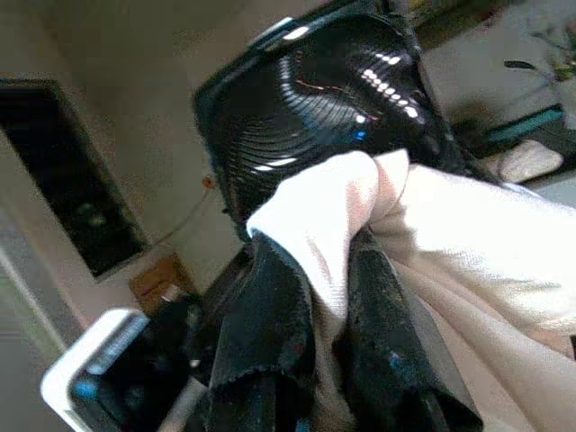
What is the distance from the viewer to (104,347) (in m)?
0.146

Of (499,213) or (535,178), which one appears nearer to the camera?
(499,213)

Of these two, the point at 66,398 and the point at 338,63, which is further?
the point at 338,63

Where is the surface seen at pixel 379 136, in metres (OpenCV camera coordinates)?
(0.165, -0.136, 0.657)

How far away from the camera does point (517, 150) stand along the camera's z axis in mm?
1124

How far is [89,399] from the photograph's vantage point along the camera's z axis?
131mm

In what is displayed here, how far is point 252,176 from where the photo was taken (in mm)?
750

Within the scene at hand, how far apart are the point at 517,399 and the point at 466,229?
0.130 ft

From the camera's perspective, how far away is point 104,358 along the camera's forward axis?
0.141 meters

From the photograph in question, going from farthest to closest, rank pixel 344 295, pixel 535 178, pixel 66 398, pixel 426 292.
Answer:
pixel 535 178 → pixel 66 398 → pixel 426 292 → pixel 344 295

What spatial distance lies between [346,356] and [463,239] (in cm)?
5.2

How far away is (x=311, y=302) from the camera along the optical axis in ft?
0.214

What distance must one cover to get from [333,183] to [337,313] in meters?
0.029

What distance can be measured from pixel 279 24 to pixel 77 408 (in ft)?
2.233

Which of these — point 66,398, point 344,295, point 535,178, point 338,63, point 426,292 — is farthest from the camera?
point 535,178

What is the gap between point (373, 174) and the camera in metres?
0.087

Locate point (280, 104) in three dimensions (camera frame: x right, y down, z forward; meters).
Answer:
(-0.015, -0.208, 0.711)

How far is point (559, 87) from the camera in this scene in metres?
1.235

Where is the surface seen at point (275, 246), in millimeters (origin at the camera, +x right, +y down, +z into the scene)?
(-2, 7, 70)

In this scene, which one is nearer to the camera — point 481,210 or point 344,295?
point 344,295

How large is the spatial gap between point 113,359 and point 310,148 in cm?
60.0

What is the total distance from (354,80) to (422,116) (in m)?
0.136

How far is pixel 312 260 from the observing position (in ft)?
0.220
